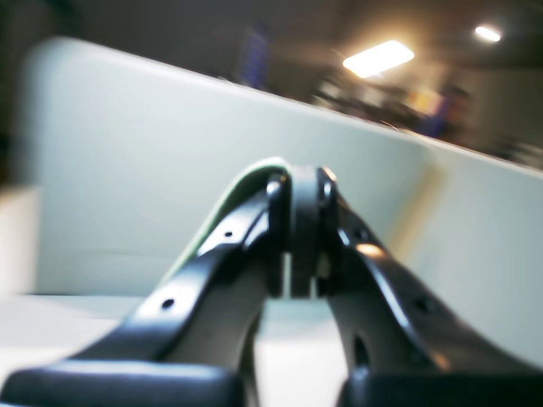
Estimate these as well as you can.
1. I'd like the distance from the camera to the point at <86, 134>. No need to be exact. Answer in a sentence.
Relative to the camera, the point at <86, 134> sits at a depth of 47 centimetres.
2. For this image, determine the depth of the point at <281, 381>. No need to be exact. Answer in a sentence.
From where the picture was taken, the point at <281, 381> is about 50 centimetres away.
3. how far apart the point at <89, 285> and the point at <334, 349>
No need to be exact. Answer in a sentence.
Measured point to point, the point at <89, 285> and the point at <334, 349> are 46 centimetres apart.
